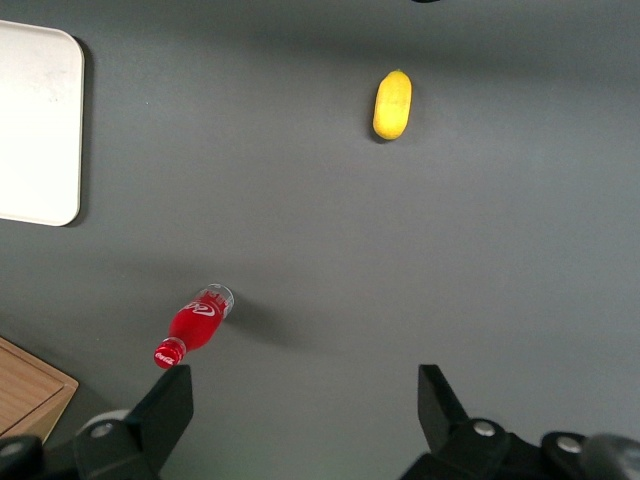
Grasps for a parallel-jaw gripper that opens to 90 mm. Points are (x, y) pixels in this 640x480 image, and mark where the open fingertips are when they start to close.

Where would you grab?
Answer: [[367, 103], [413, 109]]

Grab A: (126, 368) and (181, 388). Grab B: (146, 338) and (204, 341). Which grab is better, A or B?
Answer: B

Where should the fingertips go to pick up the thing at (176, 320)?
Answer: [[156, 322], [198, 365]]

